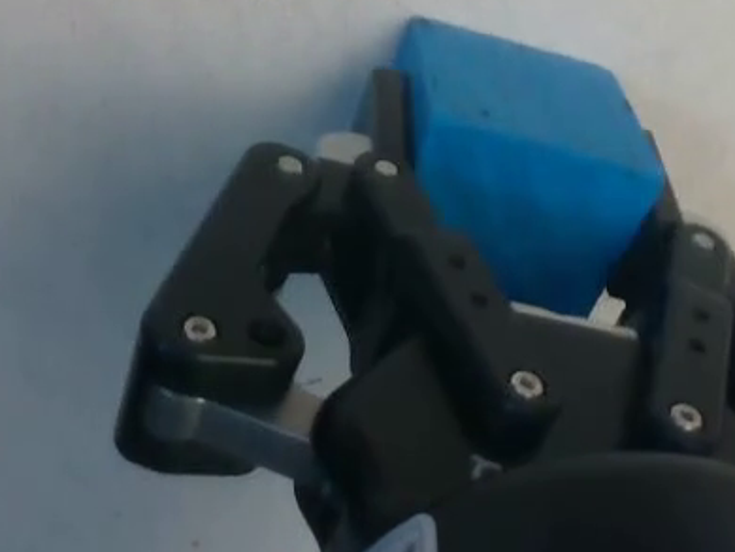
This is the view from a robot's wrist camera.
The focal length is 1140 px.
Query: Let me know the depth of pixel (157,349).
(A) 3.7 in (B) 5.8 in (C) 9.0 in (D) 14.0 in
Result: (B) 5.8 in
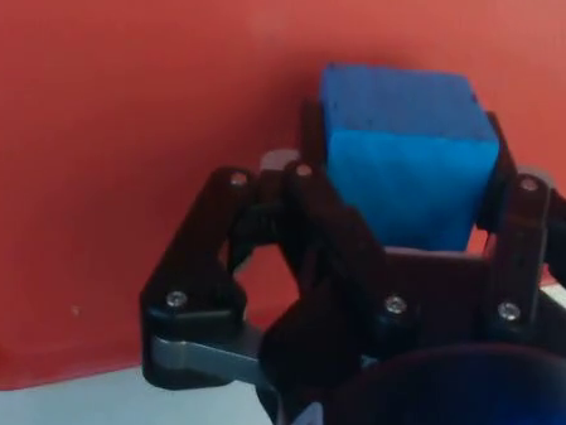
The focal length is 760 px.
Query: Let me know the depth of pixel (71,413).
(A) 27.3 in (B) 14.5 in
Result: (B) 14.5 in
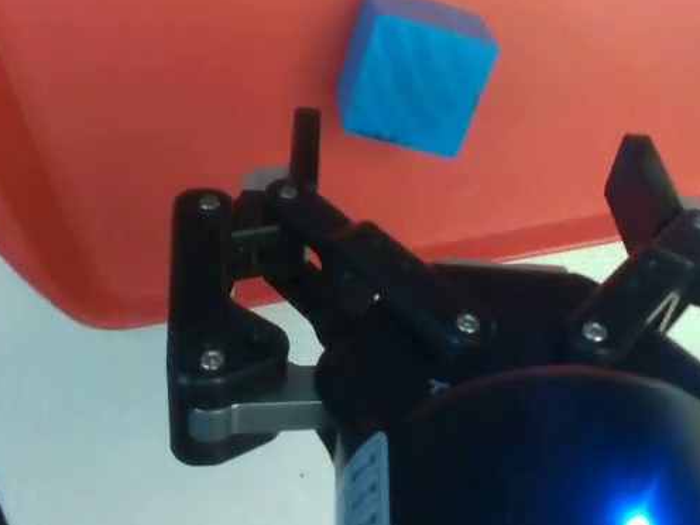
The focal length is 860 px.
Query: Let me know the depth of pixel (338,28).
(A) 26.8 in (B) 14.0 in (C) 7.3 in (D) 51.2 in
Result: (B) 14.0 in
